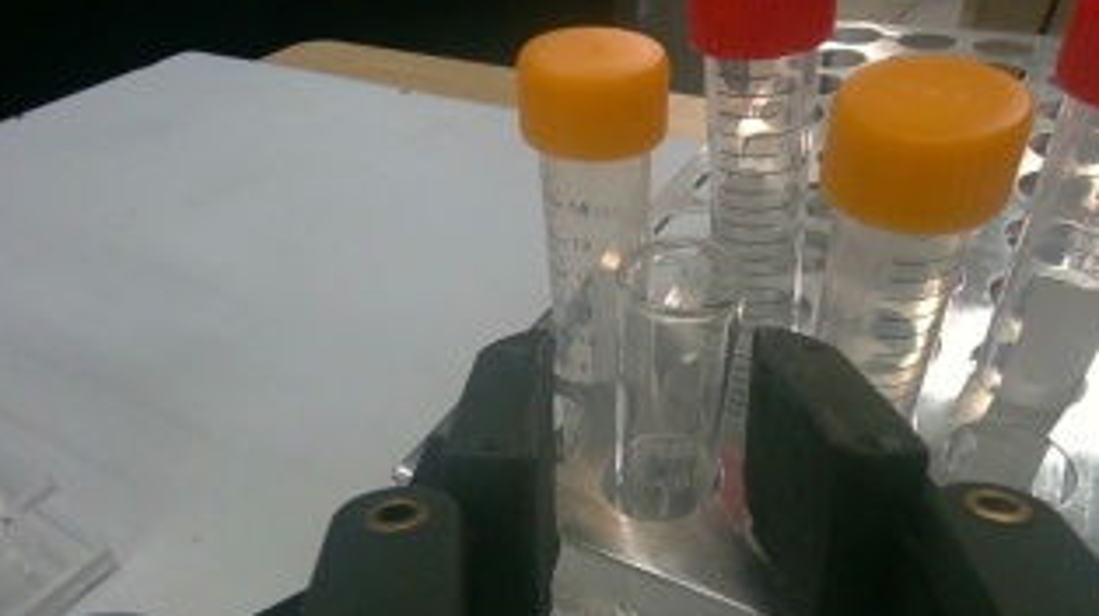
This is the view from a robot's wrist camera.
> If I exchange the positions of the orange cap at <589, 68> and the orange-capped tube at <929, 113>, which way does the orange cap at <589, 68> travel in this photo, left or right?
Right.
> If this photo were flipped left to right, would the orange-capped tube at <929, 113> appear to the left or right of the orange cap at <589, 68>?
Left.
